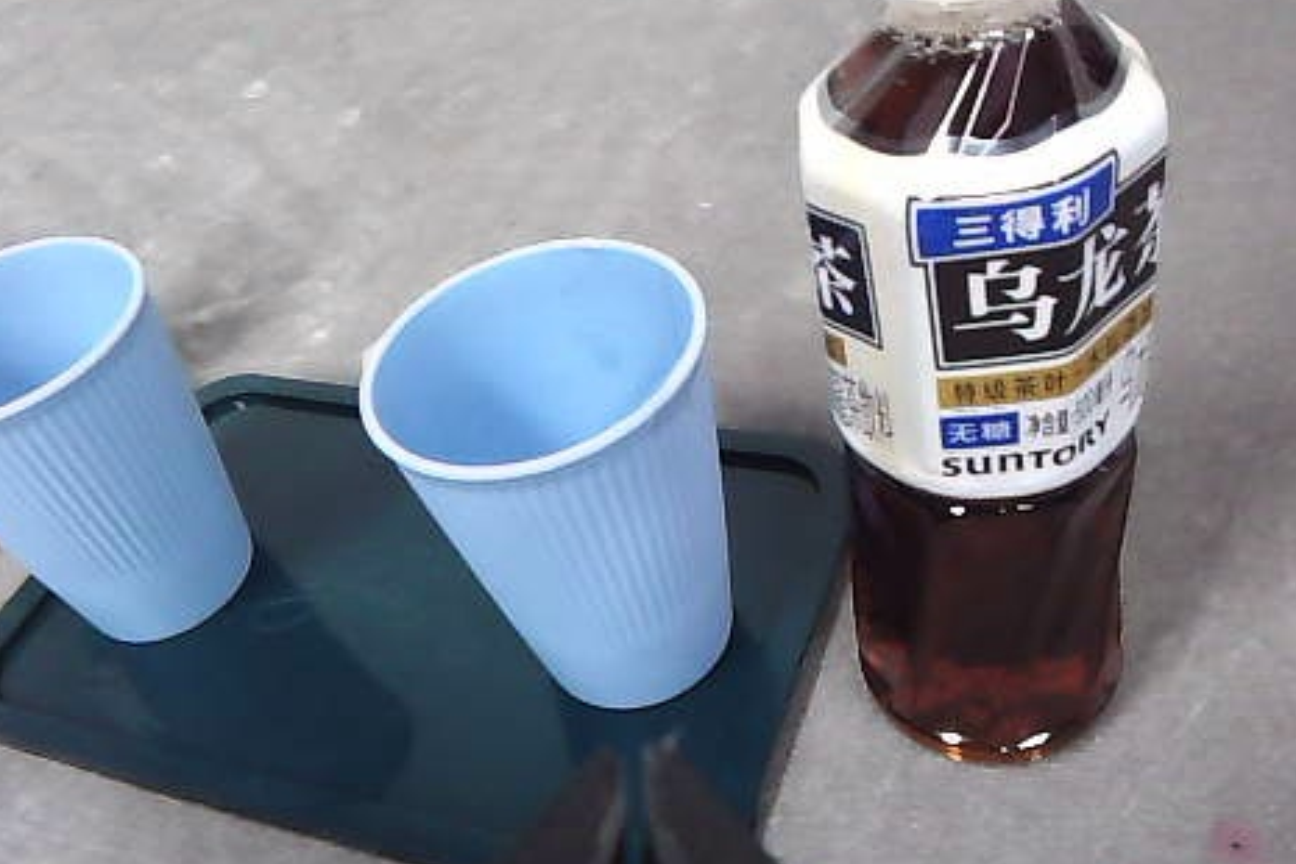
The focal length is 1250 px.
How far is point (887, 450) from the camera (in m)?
0.25
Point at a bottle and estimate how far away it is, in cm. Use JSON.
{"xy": [979, 146], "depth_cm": 19.7}
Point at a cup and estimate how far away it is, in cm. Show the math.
Pixel: (539, 402)
Opposite edges: (521, 250), (565, 688)
Apparent size = √((565 − 521)² + (688 − 250)²) = 440 px
True size ≈ 11.6 cm
Distance from the camera = focal length × true size / apparent size = 1250 × 11.6 / 440 = 33.0 cm
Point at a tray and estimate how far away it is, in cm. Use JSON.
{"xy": [360, 703], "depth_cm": 36.4}
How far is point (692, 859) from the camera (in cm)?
9.7
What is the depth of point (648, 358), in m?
0.31
